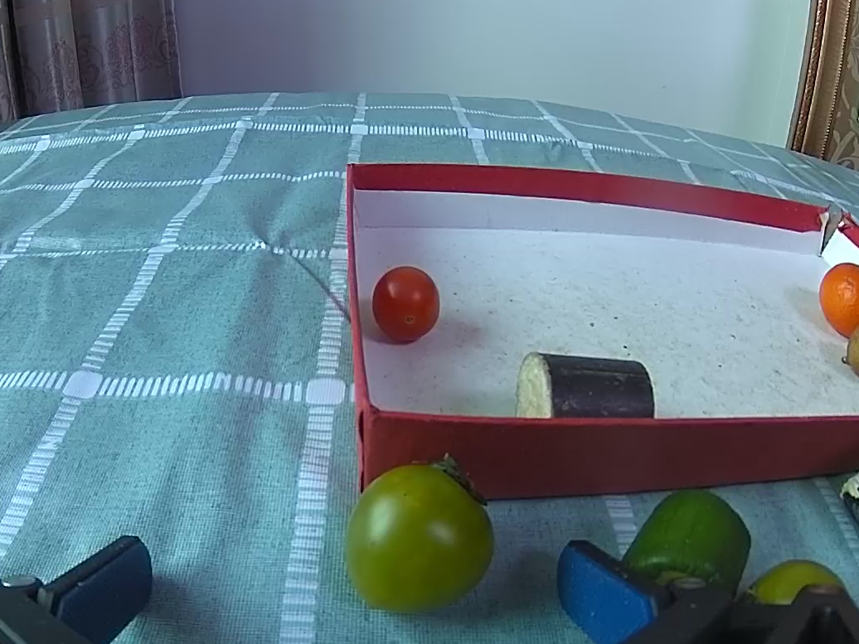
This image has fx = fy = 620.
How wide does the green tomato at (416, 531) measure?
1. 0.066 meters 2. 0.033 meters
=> 2
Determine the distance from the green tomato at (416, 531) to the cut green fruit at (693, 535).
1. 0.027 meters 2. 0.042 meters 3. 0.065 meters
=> 3
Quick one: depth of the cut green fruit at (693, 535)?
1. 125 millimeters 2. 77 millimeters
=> 1
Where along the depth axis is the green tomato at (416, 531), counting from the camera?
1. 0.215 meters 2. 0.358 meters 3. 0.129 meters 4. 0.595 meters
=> 3
